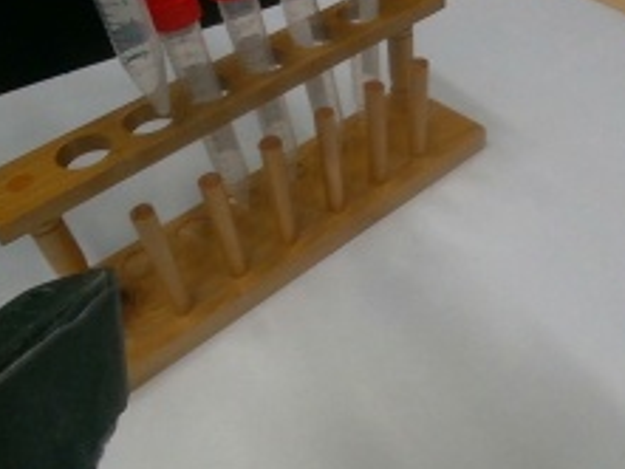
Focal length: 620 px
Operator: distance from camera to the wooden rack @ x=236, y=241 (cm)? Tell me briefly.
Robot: The depth of the wooden rack @ x=236, y=241 is 27.6 centimeters.
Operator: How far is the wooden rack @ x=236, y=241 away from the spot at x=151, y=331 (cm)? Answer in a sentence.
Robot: The segment joining the wooden rack @ x=236, y=241 and the spot at x=151, y=331 has a length of 5.4 centimeters.
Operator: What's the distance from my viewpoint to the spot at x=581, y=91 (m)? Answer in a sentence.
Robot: The z-distance from the camera to the spot at x=581, y=91 is 0.384 meters.
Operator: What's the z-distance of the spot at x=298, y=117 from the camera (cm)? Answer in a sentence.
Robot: Along the camera's viewing axis, the spot at x=298, y=117 is 40.2 centimeters out.
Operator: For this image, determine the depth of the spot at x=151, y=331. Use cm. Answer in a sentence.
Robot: Along the camera's viewing axis, the spot at x=151, y=331 is 27.4 centimeters out.
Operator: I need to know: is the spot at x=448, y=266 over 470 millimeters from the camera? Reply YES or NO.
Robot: NO
